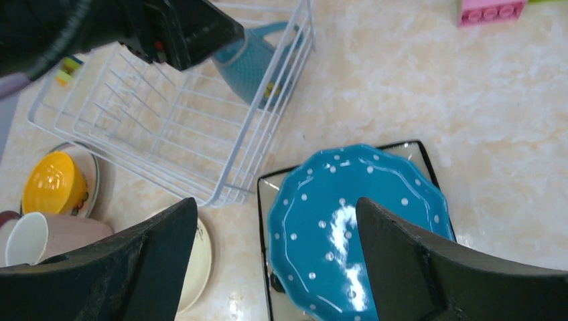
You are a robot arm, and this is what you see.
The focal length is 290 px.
Farther one, the pink cup at pixel (60, 238) or the white plate at pixel (90, 166)?
Answer: The white plate is the farther one.
So how far away from us is the rack at pixel (167, 127) in this picture (mm)? A rough figure will do.
Answer: Depth: 506 mm.
From the camera, how far is the yellow bowl at pixel (53, 181) (mm)? A rough figure will do.
Answer: The yellow bowl at pixel (53, 181) sits about 502 mm away.
